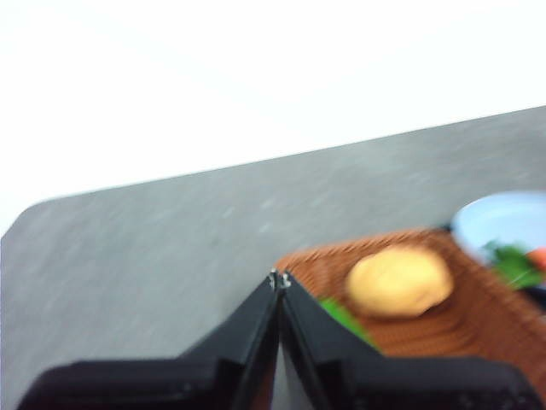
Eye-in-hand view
Question: What's the distance between the surface at 397,271 and the surface at 232,77?
A: 6.6 cm B: 25.8 cm C: 51.0 cm D: 13.1 cm
Answer: C

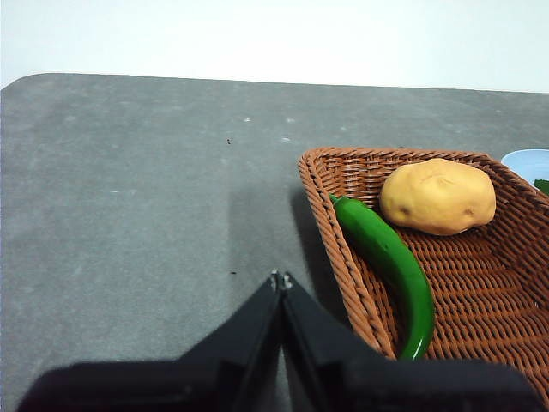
Question: What's the distance between the surface at 469,195 and the surface at 529,231?
A: 9.3 cm B: 5.6 cm C: 15.4 cm
Answer: B

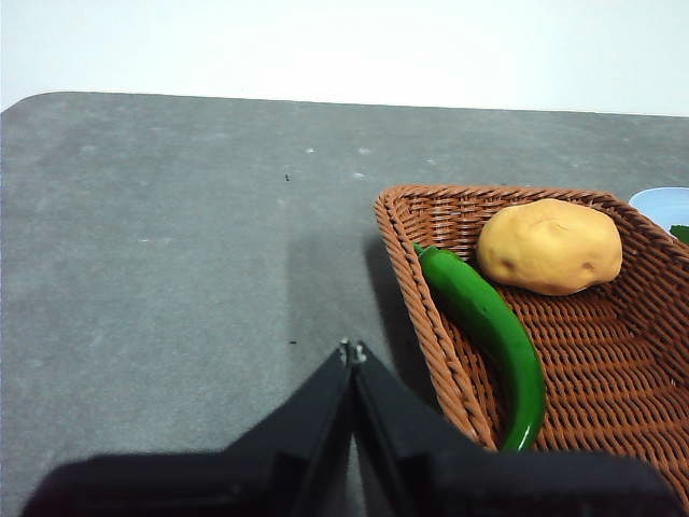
Question: What's the distance between the surface at 343,144 and the surface at 300,74?
A: 2.1 cm B: 9.0 cm C: 18.6 cm D: 4.4 cm
Answer: C

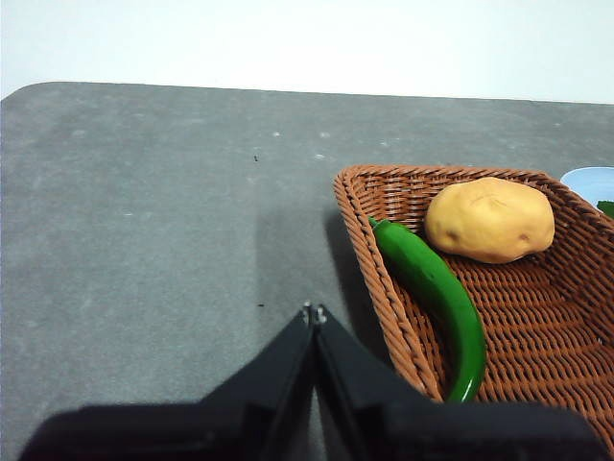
Question: What's the distance between the surface at 504,91 and the surface at 41,35?
A: 48.9 cm B: 76.8 cm
Answer: B

